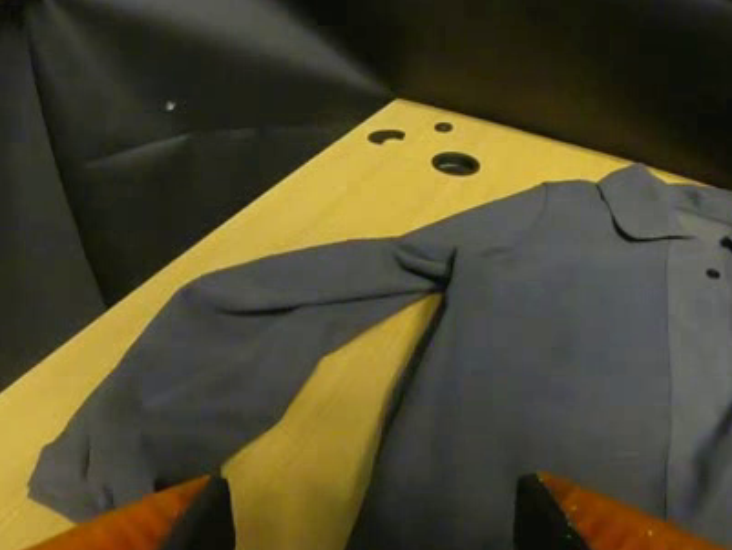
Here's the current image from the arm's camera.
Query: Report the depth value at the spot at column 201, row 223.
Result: 83.9 centimeters
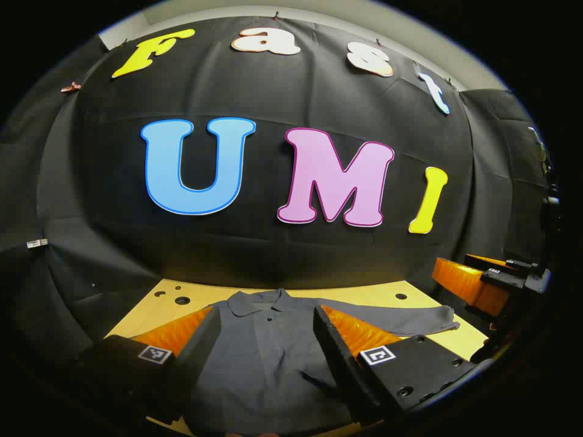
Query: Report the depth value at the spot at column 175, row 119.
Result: 42.0 centimeters
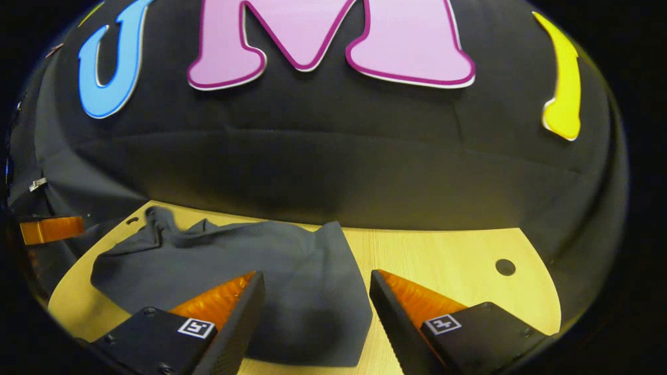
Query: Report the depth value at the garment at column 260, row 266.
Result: 32.8 centimeters
